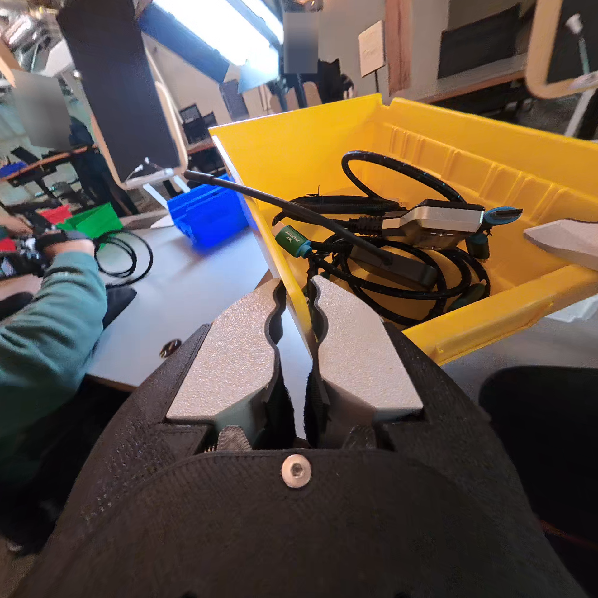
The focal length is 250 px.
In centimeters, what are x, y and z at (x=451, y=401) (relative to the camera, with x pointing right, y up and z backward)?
(4.0, -2.7, -6.7)

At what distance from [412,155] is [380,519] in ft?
1.057

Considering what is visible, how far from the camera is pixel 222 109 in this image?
374.2cm

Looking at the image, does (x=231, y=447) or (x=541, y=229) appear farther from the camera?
(x=541, y=229)

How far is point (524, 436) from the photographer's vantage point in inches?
7.80

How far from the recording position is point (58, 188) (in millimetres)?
3728

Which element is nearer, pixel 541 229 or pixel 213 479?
pixel 213 479

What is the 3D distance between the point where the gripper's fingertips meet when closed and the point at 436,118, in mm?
230

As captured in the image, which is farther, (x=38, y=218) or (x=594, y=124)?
(x=594, y=124)

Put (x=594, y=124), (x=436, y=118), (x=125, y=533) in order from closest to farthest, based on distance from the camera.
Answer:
(x=125, y=533), (x=436, y=118), (x=594, y=124)

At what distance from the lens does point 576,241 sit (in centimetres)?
15.3

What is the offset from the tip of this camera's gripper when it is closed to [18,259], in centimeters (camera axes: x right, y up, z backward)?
(-50.0, 6.1, -30.4)

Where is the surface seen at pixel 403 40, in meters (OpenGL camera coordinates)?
(0.826, 2.047, -1.983)

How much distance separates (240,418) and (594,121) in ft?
8.059

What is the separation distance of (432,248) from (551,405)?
164 mm

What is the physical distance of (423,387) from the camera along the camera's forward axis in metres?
0.070

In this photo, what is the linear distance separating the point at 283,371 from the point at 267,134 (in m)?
0.287

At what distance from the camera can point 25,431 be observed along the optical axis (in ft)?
1.271

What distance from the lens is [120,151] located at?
0.817 meters

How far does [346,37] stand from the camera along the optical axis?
14.053ft

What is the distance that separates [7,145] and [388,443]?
7340mm

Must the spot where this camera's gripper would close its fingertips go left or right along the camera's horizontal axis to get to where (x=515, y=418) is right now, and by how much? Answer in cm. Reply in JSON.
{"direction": "right", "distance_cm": 18.1}

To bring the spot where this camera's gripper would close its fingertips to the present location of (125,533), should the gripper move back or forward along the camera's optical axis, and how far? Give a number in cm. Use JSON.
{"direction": "back", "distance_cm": 10.2}

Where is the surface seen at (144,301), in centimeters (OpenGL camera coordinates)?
(-31.2, -0.5, -50.8)

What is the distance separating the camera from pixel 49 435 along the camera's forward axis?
0.417 m

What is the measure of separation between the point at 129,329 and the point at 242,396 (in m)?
0.468

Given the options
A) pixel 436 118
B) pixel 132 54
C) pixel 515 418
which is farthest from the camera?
pixel 132 54
